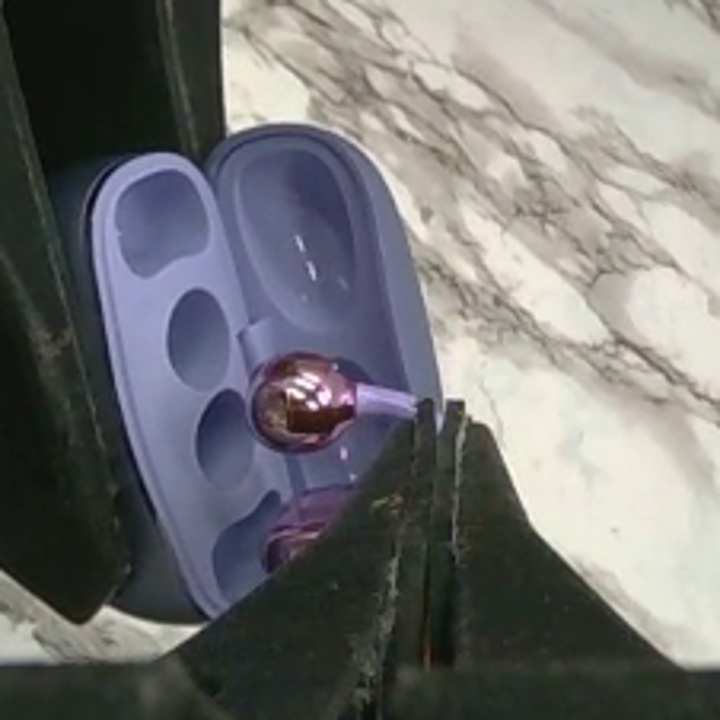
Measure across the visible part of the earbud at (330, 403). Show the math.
True span ~ 1.0 cm
Edges: (312, 353), (341, 431)
Span in pixels = sqrt((341 - 312)**2 + (431 - 353)**2) = 83 px
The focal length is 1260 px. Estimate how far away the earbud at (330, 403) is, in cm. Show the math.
Distance = focal length * true span / span in pixels = 1260 * 1.0 / 83 = 15.2 cm
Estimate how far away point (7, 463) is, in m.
0.15
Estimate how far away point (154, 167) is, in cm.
15.8
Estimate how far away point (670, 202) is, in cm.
53.5
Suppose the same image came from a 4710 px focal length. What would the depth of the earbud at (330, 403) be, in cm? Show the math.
Distance = focal length * true span / span in pixels = 4710 * 1.0 / 83 = 56.7 cm
